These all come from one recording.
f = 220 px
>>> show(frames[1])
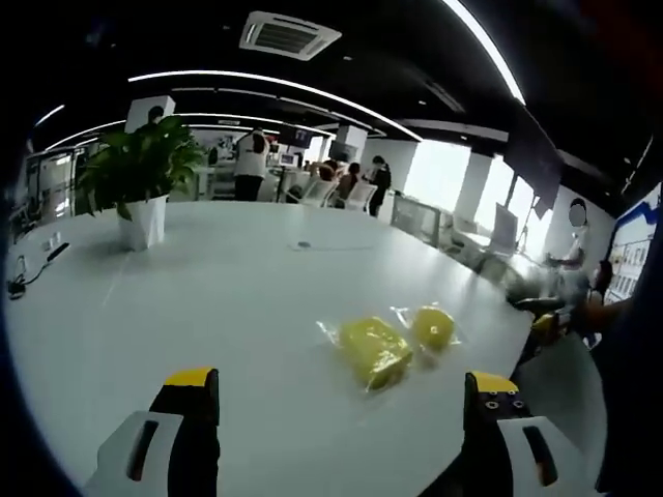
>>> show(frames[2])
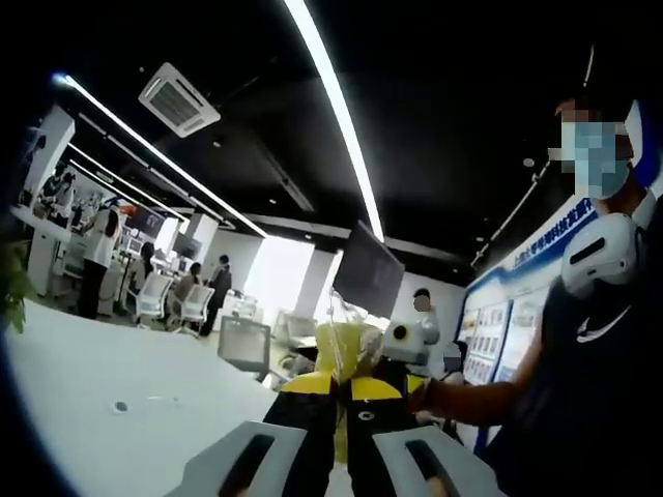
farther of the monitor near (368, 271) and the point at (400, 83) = the point at (400, 83)
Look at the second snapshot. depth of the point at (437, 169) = 211.5 centimetres
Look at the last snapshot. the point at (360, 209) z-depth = 367.3 centimetres
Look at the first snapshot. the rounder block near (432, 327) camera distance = 35.2 centimetres
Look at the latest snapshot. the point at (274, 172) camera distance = 312.6 centimetres
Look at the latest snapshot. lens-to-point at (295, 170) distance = 299.6 centimetres
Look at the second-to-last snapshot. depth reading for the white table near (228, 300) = 32.9 centimetres
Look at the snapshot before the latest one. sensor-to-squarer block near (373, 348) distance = 26.7 centimetres
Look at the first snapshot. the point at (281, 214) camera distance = 85.9 centimetres
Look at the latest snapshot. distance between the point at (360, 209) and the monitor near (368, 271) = 282.7 centimetres
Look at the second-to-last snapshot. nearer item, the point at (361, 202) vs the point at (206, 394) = the point at (206, 394)
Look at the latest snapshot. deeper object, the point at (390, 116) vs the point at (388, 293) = the point at (390, 116)
